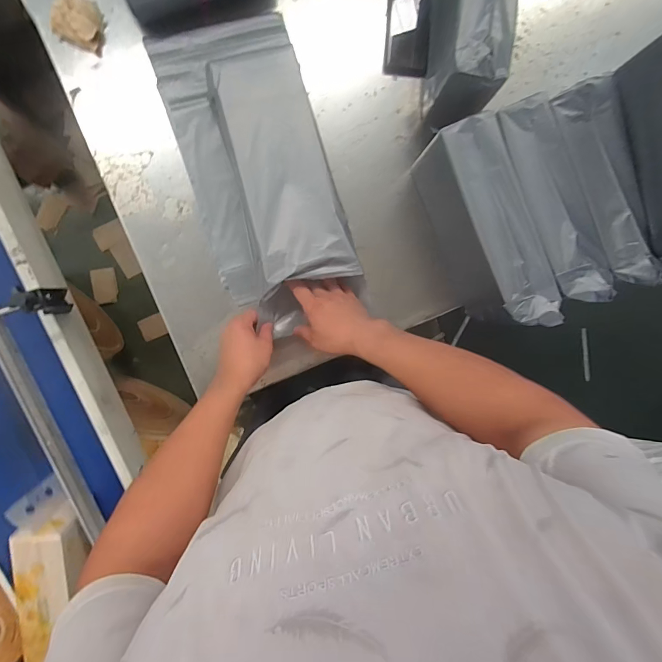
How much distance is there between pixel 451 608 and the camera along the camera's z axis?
18.5 centimetres

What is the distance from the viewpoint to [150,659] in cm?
21.6

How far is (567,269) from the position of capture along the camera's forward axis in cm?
57.6

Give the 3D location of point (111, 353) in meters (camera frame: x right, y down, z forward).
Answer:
(-0.712, 0.073, 1.223)

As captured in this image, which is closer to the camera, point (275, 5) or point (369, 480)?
point (369, 480)

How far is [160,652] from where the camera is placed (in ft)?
0.710

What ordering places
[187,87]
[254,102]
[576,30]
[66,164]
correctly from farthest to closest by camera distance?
[66,164]
[576,30]
[187,87]
[254,102]

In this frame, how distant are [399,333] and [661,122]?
1.545 ft

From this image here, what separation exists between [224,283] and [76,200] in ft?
3.634

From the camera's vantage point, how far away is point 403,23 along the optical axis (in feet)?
2.236

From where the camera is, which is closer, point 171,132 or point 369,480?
point 369,480

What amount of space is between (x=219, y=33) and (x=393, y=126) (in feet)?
1.084

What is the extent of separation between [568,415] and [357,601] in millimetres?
280

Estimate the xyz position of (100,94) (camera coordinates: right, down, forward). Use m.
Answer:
(-0.380, -0.391, 0.623)

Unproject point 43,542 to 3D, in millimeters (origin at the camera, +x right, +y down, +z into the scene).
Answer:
(-533, 392, 699)

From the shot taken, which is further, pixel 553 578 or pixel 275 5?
pixel 275 5

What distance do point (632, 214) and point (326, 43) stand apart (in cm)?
58.9

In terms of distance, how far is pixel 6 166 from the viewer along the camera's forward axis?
0.783 metres

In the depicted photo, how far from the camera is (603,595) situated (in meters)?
0.183

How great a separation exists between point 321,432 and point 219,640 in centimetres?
17.9

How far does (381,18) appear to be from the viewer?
0.682 m

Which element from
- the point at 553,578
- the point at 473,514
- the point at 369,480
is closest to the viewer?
the point at 553,578

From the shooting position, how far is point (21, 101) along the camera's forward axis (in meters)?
1.424
